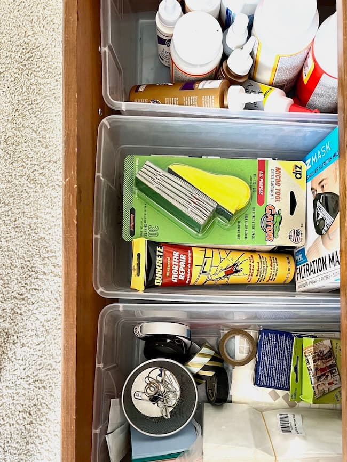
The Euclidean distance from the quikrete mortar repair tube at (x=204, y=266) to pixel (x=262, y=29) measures 26.5 cm.
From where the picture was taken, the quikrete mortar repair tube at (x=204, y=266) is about 74.4 cm away.
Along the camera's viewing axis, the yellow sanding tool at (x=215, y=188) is 74.4 cm out.
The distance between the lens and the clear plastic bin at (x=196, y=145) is 79.8 cm.
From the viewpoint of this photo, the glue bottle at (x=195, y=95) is 74.4 cm away.
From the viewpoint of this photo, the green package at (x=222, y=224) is 74.6 cm away.
